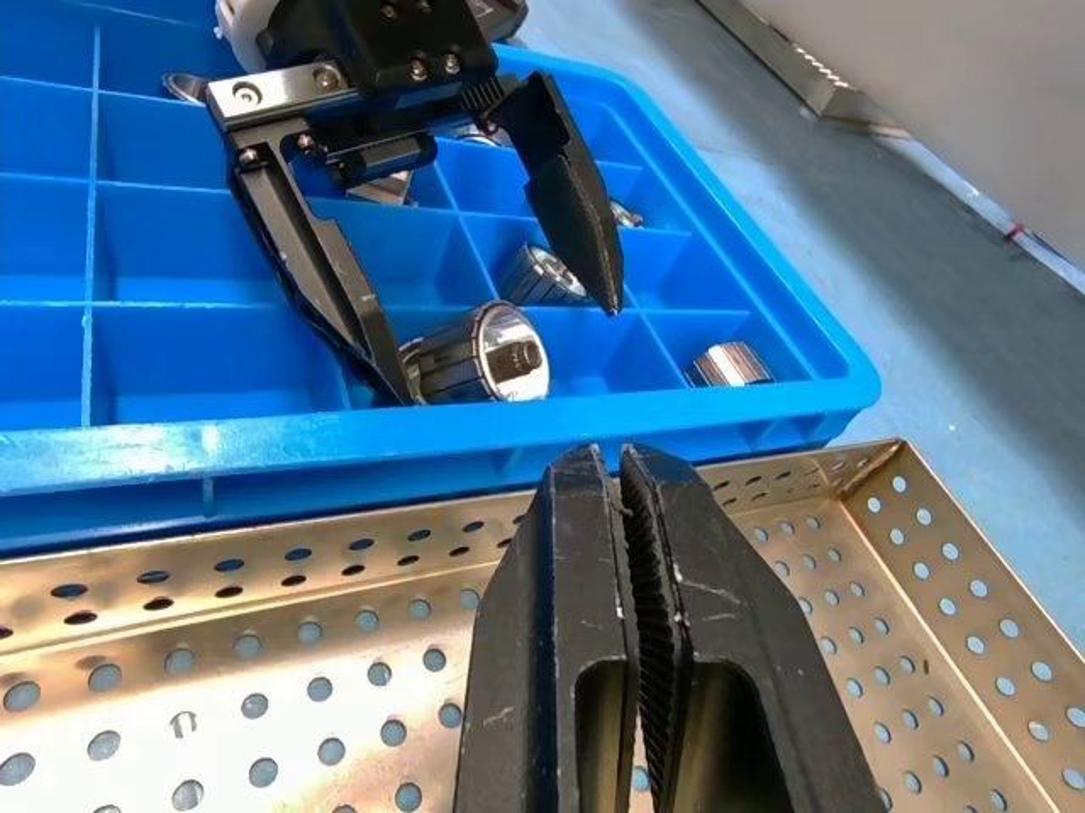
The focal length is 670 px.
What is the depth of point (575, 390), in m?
0.250
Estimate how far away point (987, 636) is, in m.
0.225
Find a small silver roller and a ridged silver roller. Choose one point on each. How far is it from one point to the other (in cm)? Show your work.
Small silver roller: pixel (536, 278), depth ≈ 24.6 cm
Ridged silver roller: pixel (729, 365), depth ≈ 24.2 cm
Difference across the image ≈ 7.7 cm
Depth difference = 24.6 - 24.2 = 0.4 cm
Distance = √(difference across the image² + depth difference²) = √(7.7² + 0.4²) = 7.7 cm
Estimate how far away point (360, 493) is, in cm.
15.1
